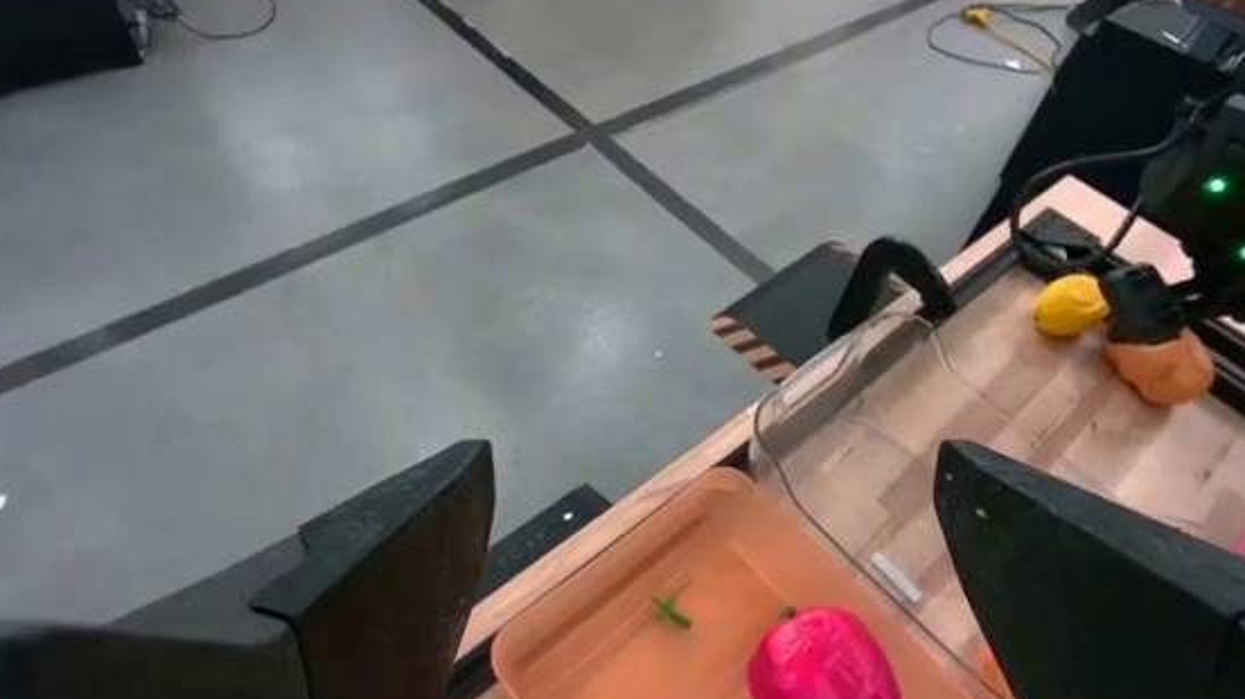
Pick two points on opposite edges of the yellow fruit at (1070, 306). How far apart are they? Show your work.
Actual size: about 5.2 cm
Opposite edges: (1070, 276), (1070, 334)
Size in pixels = 334 - 276 = 58 px
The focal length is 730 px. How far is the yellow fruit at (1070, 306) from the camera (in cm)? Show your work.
Depth = focal length * actual size / size in pixels = 730 * 5.2 / 58 = 65.4 cm
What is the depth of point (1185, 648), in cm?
6.3
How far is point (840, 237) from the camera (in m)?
2.050
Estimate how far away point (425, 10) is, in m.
2.580
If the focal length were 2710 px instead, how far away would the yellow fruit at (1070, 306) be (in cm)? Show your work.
Depth = focal length * actual size / size in pixels = 2710 * 5.2 / 58 = 243.0 cm
